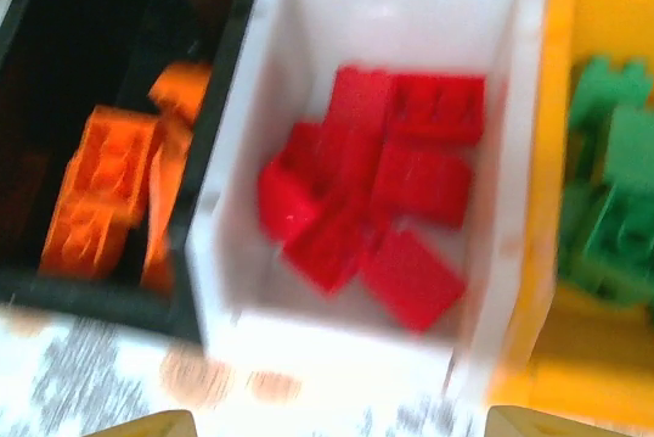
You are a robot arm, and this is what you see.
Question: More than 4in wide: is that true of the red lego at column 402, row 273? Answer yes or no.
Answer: No.

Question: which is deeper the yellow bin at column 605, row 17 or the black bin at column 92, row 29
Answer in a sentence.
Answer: Ranking the yellow bin at column 605, row 17 and the black bin at column 92, row 29 by depth, the farther comes out as the black bin.

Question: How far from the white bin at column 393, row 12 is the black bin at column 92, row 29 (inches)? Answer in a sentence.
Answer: The distance separating the black bin at column 92, row 29 and the white bin at column 393, row 12 is roughly 6.4in.

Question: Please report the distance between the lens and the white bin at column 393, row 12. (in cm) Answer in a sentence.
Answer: Seen from the camera, the white bin at column 393, row 12 lies at a depth of 22.1cm.

